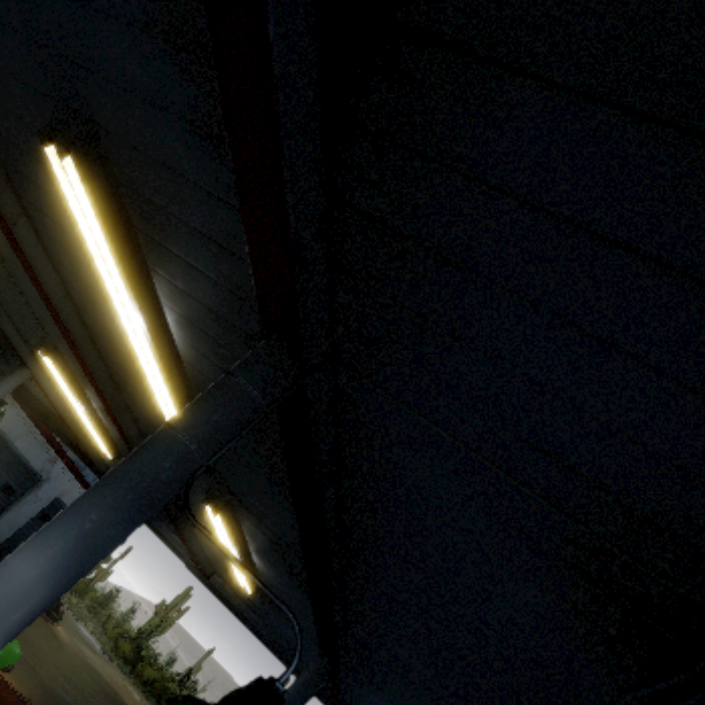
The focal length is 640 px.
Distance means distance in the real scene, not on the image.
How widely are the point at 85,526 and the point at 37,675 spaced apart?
14.6m

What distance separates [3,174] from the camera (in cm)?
514

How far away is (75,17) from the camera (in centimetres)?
298

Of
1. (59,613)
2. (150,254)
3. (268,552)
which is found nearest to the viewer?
(150,254)

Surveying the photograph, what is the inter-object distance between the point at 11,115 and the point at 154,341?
1.76 m

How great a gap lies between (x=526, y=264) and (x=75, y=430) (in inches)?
481

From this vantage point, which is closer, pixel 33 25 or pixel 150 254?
pixel 33 25

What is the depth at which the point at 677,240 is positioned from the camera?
1733mm

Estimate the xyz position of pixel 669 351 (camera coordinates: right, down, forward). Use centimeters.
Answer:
(86, 2, 194)

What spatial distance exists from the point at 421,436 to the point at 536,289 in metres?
1.21

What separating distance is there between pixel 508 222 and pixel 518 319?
35 centimetres

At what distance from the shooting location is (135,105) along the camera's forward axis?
3.09m

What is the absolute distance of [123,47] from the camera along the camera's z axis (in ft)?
9.38

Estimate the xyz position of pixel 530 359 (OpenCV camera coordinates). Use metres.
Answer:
(0.59, 0.04, 2.33)

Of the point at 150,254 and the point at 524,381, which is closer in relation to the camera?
the point at 524,381

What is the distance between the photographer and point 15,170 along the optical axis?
496 centimetres

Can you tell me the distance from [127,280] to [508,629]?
3.33 m

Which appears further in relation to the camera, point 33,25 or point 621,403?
point 33,25

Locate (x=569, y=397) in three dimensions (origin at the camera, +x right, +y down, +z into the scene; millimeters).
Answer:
(720, 171, 2312)

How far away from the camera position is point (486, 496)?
3.09 meters

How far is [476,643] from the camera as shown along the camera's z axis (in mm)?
4409

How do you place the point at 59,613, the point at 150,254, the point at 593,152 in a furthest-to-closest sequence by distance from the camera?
the point at 59,613, the point at 150,254, the point at 593,152

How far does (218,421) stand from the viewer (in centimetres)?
283
